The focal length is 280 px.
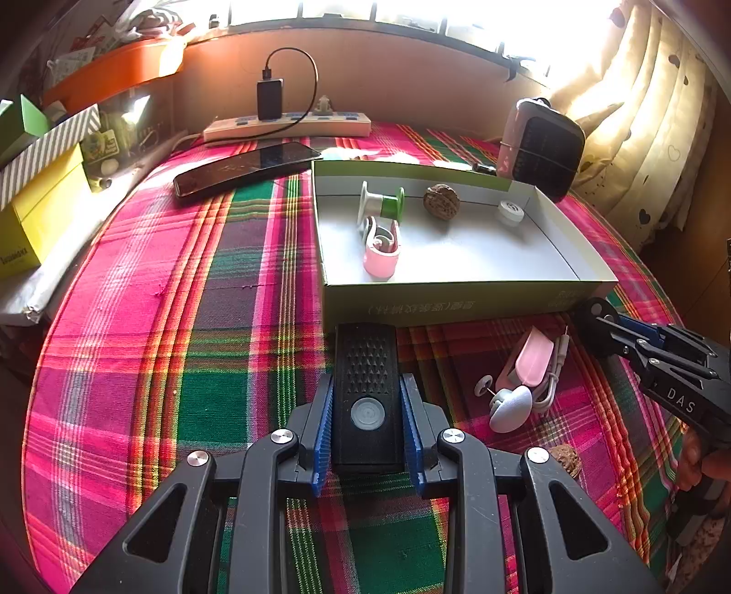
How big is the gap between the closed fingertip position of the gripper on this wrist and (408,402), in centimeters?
3.6

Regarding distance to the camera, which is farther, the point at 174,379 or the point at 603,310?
the point at 603,310

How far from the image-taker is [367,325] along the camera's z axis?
0.132 m

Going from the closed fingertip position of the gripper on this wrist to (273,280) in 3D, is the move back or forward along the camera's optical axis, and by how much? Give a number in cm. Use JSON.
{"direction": "forward", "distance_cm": 3.7}

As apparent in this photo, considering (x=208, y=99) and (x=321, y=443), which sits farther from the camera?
(x=208, y=99)

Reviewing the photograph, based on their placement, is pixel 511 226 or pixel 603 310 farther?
pixel 511 226

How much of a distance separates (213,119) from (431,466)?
0.645 m

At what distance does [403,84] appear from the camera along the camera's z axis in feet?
1.390

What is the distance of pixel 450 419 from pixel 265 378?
0.303ft

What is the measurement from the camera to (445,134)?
0.473 meters

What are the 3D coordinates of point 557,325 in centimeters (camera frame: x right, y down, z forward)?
(14.2, 1.1, 17.4)

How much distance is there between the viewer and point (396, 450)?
0.314 feet

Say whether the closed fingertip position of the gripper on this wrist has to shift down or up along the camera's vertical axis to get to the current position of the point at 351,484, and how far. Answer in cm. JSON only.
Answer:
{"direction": "down", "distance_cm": 3.9}

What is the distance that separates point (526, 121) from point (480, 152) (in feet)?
0.650

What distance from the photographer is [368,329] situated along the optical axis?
130mm

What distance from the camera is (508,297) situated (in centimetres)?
14.7

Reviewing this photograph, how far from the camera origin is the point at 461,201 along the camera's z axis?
0.845ft

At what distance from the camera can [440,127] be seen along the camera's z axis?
0.496 metres

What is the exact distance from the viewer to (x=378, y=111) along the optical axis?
1.526 feet

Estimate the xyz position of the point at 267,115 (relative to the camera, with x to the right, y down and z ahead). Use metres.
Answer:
(-0.147, -0.294, 0.331)

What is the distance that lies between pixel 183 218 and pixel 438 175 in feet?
0.764

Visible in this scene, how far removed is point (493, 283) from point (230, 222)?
0.196m

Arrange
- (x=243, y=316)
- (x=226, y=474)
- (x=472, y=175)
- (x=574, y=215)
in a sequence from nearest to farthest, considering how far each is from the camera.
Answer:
(x=226, y=474) → (x=243, y=316) → (x=472, y=175) → (x=574, y=215)

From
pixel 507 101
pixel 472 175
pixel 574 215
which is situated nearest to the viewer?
pixel 472 175

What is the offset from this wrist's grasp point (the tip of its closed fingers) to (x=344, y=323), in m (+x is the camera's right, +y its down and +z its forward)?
(-0.010, -0.029, 0.001)

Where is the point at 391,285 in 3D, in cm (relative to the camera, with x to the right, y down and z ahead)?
(1.1, -1.1, 12.3)

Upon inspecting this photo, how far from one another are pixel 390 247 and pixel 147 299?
0.540ft
